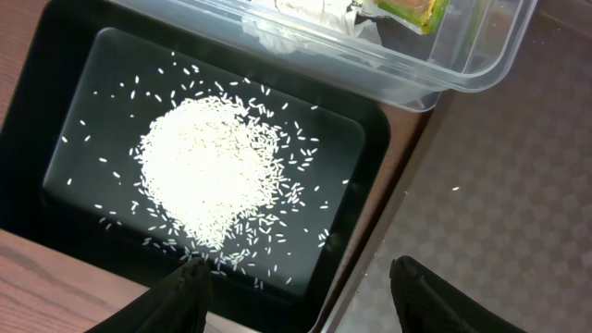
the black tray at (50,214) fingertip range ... 10.8 in
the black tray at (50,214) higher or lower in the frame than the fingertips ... higher
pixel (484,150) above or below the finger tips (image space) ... above
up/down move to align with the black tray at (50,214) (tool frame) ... 3.2 in down
